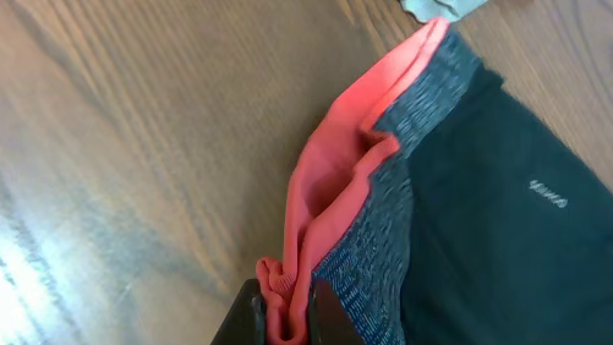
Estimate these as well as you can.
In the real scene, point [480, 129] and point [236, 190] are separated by 0.199 metres, point to point.
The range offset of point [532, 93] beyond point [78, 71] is 0.130 metres.
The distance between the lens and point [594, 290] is 0.324 metres.
